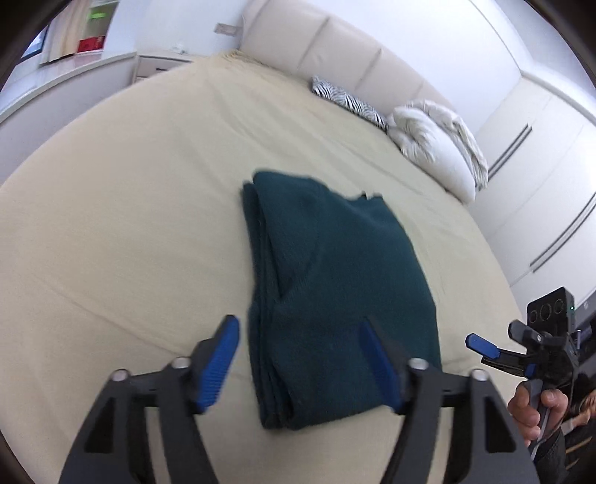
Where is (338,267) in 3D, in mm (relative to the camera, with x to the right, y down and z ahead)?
(38, 12, 215)

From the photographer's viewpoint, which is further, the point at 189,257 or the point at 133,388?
the point at 189,257

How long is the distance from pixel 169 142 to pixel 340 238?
29.7cm

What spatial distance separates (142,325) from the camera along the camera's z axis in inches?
5.61

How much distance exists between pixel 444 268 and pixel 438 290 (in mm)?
92

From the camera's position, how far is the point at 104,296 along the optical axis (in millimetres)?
135

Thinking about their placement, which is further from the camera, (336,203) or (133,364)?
(336,203)

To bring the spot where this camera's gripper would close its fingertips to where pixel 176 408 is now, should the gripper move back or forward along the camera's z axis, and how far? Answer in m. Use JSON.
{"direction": "back", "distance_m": 0.081}

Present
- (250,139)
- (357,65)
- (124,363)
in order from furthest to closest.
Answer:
1. (357,65)
2. (250,139)
3. (124,363)

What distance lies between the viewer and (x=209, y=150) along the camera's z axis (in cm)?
31.5

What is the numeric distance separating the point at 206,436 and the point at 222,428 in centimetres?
1.5

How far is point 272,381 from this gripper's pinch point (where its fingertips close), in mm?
72

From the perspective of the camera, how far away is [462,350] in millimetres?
310

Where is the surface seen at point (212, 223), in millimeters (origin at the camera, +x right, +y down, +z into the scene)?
(-95, -35, 238)

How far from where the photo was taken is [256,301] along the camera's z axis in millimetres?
198

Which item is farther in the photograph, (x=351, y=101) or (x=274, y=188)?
(x=351, y=101)

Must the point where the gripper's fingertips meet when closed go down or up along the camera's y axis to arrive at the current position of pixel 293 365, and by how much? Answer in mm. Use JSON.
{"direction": "down", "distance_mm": 51}

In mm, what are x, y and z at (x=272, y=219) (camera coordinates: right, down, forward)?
(-25, -35, 221)

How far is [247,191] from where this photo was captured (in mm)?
273

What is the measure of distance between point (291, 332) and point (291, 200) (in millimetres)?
137

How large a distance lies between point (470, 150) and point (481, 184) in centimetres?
28.3

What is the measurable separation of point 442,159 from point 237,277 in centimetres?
116.2

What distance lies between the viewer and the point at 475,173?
100.9 cm

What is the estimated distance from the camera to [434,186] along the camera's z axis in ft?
2.90

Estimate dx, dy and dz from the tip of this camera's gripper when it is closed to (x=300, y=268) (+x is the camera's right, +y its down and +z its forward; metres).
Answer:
(0.002, -0.022, 0.072)

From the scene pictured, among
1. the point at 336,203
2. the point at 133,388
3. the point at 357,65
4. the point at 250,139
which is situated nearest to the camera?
the point at 133,388

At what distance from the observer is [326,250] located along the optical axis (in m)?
0.22
